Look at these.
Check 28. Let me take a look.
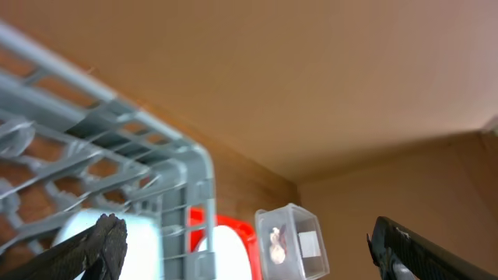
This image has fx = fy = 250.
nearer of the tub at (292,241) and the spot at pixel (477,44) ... The spot at pixel (477,44).
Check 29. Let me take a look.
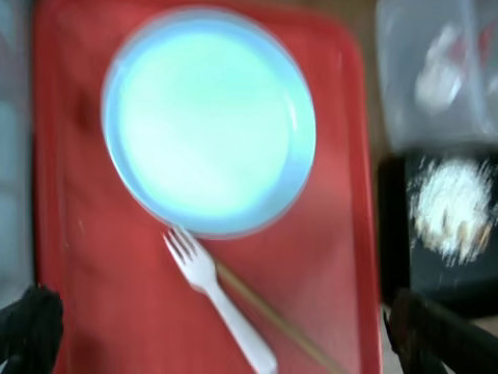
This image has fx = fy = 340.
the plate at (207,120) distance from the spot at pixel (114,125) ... 3.1 inches.
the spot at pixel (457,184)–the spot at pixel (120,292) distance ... 15.5 inches.
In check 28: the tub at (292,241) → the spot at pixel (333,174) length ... 22.6 inches.
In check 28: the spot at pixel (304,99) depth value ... 20.2 inches.
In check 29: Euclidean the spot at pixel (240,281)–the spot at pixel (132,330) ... 3.8 inches.
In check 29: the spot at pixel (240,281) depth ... 11.7 inches.
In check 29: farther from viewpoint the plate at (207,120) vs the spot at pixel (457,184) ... The spot at pixel (457,184).
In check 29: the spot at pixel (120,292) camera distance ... 10.0 inches.
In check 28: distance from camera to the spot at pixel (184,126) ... 20.0 inches.
